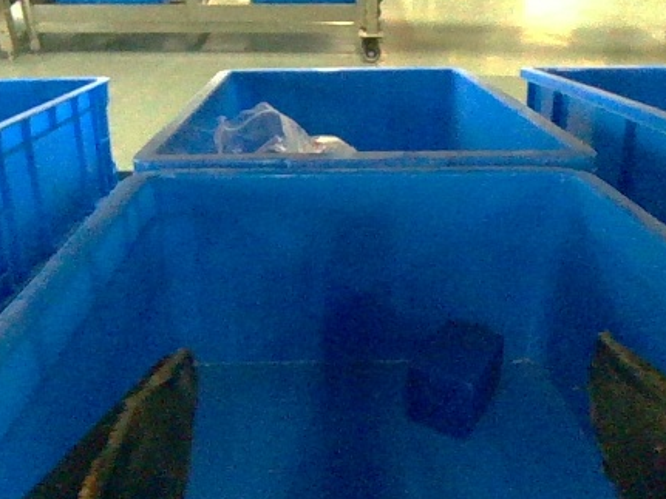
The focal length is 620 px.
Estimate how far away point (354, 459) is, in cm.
39.7
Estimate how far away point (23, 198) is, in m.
0.63
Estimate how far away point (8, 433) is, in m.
0.23
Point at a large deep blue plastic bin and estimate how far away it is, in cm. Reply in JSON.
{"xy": [484, 136], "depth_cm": 72.2}
